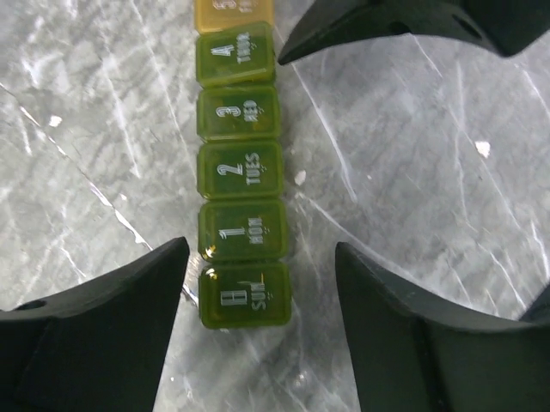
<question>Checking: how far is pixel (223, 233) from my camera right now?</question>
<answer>0.154 m</answer>
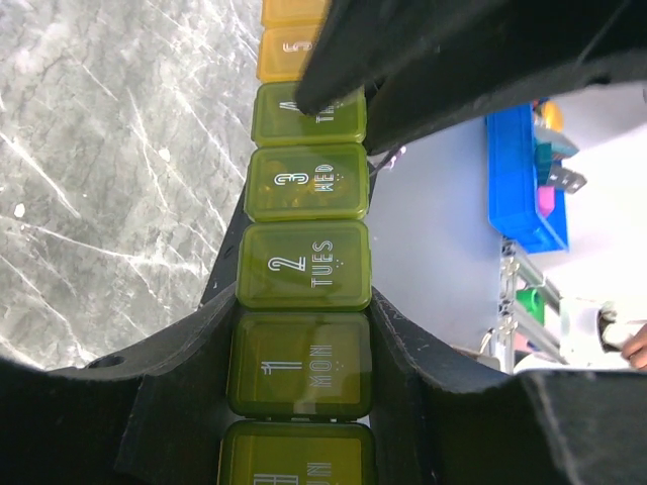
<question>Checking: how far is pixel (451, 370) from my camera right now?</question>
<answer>0.071 m</answer>
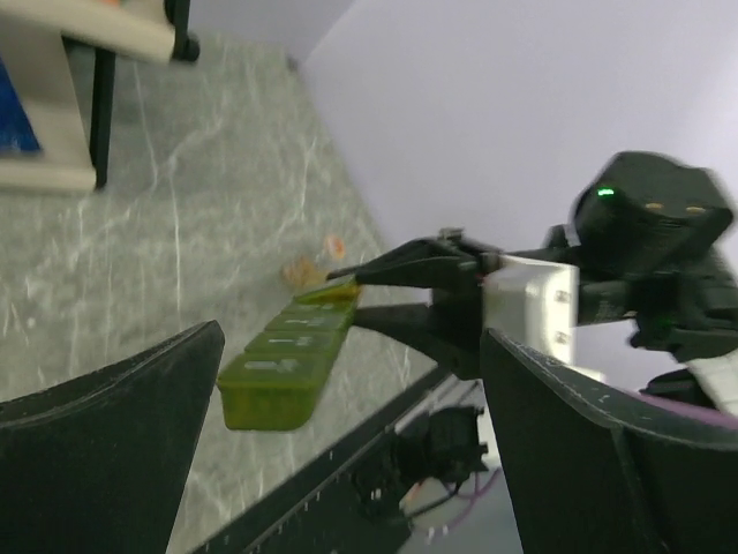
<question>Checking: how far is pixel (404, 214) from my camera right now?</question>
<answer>0.894 m</answer>
